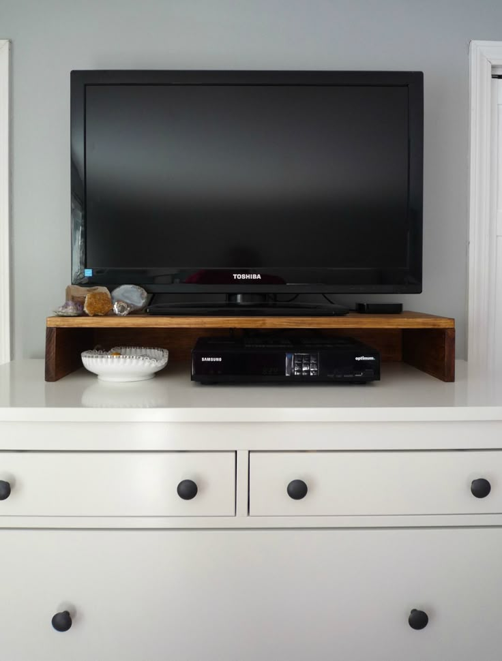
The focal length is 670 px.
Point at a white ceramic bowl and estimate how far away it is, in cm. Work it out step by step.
Location: (125, 363)
Opposite edges: (84, 364), (166, 361)
Size in the image = √((166 - 84)² + (364 - 361)²) = 82 px
Physical size ≈ 16.0 cm
Depth = focal length × physical size / size in the image = 670 × 16.0 / 82 = 130.7 cm
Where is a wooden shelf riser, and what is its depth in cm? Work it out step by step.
Location: (182, 341)
Opposite edges: (49, 344), (451, 347)
Size in the image = √((451 - 49)² + (347 - 344)²) = 402 px
Physical size ≈ 89.3 cm
Depth = focal length × physical size / size in the image = 670 × 89.3 / 402 = 148.8 cm
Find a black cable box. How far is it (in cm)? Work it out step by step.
Location: (283, 360)
Opposite edges: (192, 360), (378, 361)
Size in the image = √((378 - 192)² + (361 - 360)²) = 186 px
Physical size ≈ 34.8 cm
Depth = focal length × physical size / size in the image = 670 × 34.8 / 186 = 125.4 cm
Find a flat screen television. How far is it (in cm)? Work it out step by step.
Location: (248, 182)
Opposite edges: (71, 179), (420, 185)
Size in the image = √((420 - 71)² + (185 - 179)²) = 349 px
Physical size ≈ 72.5 cm
Depth = focal length × physical size / size in the image = 670 × 72.5 / 349 = 139.2 cm
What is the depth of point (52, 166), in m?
1.55
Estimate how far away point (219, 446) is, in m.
1.13
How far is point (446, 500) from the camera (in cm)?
113.7
